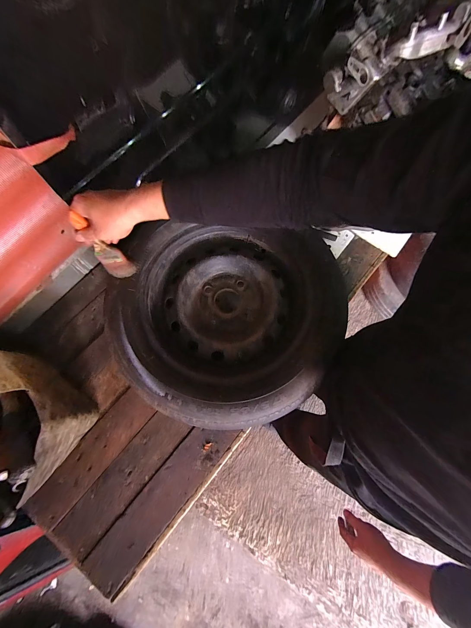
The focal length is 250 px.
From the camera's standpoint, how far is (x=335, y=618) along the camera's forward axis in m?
1.022

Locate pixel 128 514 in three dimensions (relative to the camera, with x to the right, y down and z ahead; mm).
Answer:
(-245, 462, 582)

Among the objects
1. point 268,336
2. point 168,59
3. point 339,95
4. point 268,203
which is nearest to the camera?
point 268,203

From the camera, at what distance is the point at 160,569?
44.51 inches

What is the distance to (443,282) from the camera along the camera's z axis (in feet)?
1.611

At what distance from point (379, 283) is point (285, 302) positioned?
892 mm

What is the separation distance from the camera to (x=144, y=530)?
578 millimetres

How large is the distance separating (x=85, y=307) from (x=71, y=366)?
18.0 centimetres

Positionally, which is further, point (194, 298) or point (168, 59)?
point (168, 59)

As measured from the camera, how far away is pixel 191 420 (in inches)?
19.20

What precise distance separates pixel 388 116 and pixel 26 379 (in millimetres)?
1048

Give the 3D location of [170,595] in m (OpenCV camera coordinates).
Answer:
(-0.286, 1.248, 1.120)

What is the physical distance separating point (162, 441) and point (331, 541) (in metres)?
1.012

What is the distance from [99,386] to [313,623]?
1397mm

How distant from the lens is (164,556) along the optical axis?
45.17 inches

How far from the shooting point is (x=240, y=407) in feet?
1.561

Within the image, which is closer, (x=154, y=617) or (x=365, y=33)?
(x=365, y=33)

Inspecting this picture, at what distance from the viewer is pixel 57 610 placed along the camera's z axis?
100.0cm

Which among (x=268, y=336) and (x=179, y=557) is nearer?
(x=268, y=336)

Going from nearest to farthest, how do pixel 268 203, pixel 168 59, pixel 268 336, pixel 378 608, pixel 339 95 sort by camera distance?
1. pixel 268 203
2. pixel 268 336
3. pixel 339 95
4. pixel 168 59
5. pixel 378 608

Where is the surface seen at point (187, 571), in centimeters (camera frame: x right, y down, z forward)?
(-21.5, 114.7, 112.6)

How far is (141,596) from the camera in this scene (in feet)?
3.601

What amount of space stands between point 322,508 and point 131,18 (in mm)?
1926
